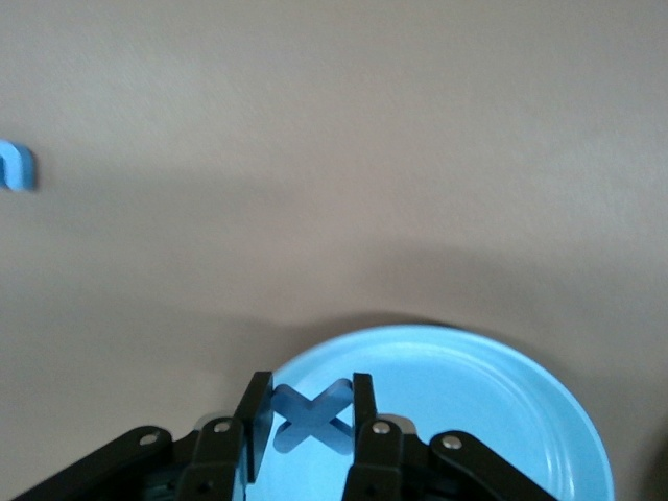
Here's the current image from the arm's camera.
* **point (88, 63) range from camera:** 203 mm
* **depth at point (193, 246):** 216 mm
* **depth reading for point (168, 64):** 201 mm
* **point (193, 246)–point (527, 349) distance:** 186 mm
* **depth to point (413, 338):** 200 mm
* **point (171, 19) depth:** 197 mm
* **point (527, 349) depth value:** 214 mm
